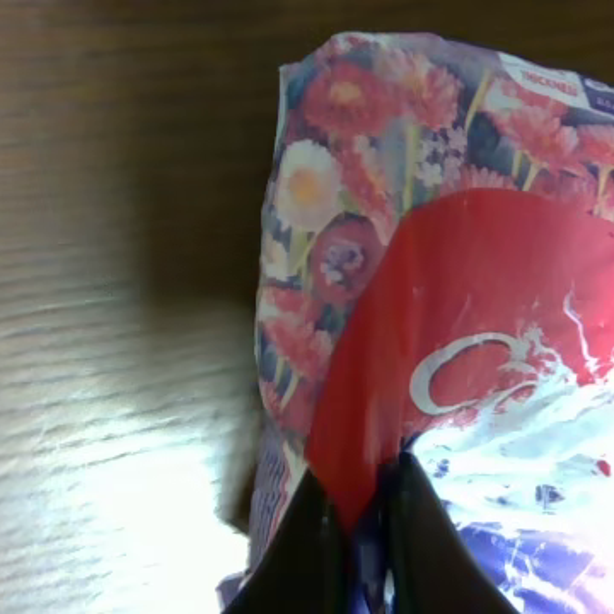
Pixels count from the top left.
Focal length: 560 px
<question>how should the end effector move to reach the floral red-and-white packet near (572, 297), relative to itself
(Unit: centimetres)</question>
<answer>3.7 right, 3.3 up and 1.5 forward</answer>
